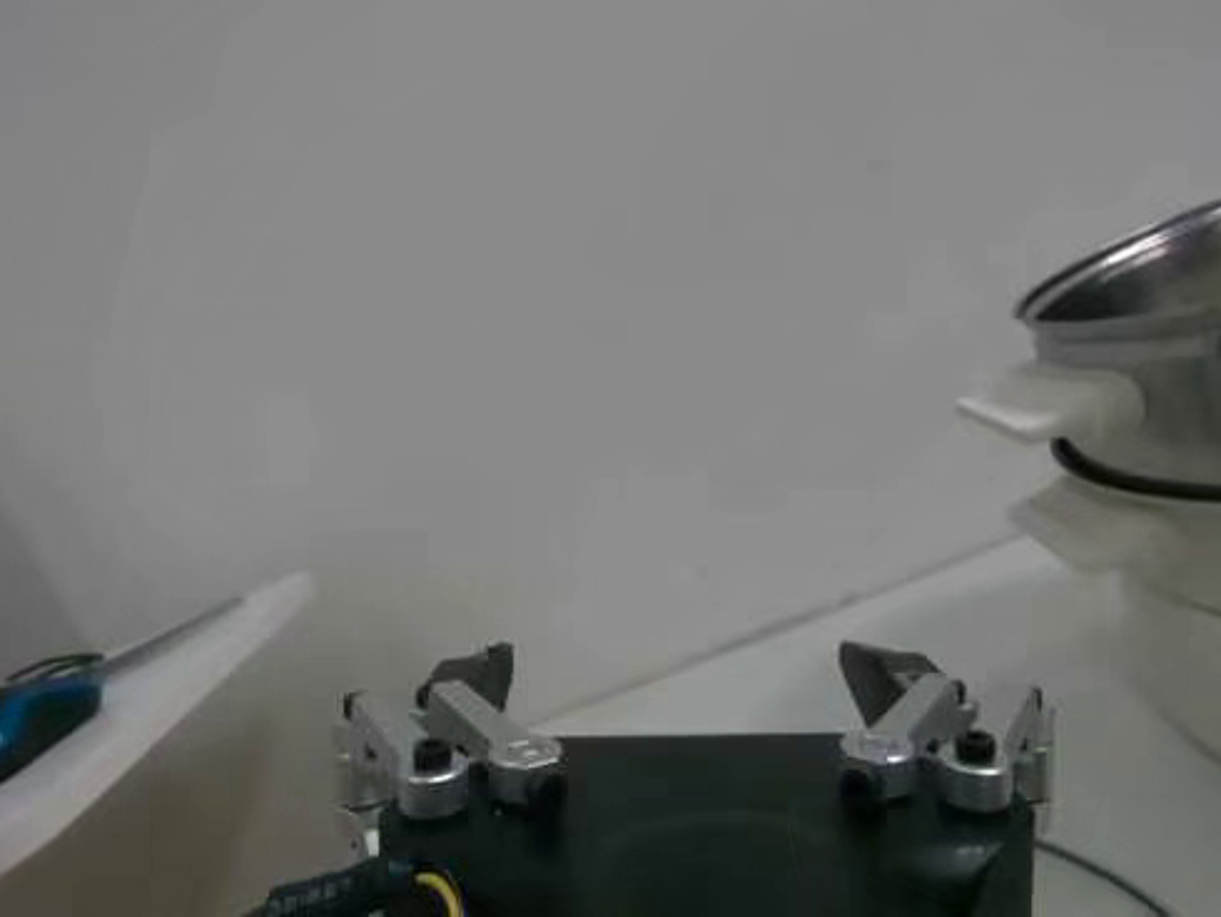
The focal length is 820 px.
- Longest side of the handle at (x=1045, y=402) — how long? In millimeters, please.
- close to 78mm
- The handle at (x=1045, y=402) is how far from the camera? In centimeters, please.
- 32.7cm from the camera.
